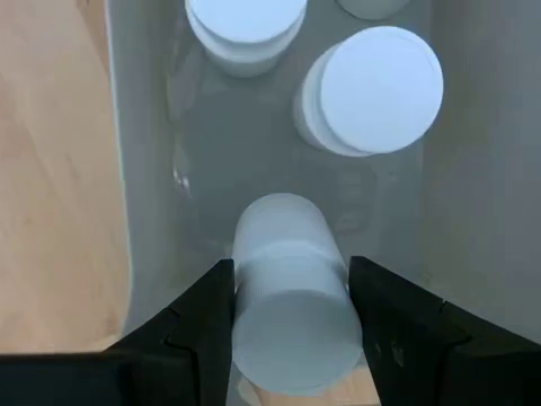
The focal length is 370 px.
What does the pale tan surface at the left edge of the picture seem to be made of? Light wood
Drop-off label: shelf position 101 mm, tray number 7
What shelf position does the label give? The label gives a shelf position of 101 mm.
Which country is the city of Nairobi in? Kenya
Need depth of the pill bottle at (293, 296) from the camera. 8.8 cm from the camera.
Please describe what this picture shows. A black gripper holds a white bottle above a grey bin that has more white bottles in it, on a wooden surface.
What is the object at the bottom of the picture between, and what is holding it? Between the two black gripper fingers, which hold it
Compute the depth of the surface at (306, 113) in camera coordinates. The surface at (306, 113) sits about 13.1 cm away.
